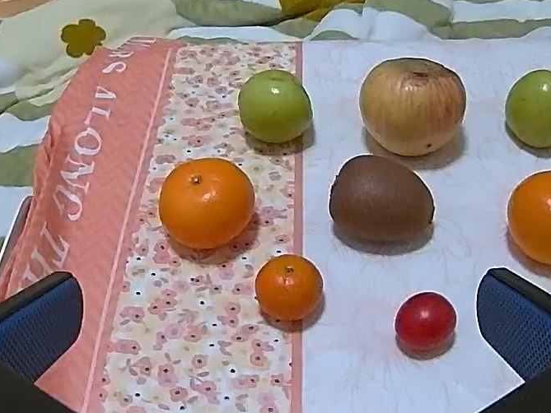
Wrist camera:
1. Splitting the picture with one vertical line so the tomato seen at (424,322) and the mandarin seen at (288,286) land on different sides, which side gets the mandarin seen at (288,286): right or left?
left
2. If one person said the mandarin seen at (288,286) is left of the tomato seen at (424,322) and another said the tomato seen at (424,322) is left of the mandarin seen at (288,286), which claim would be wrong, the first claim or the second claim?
the second claim
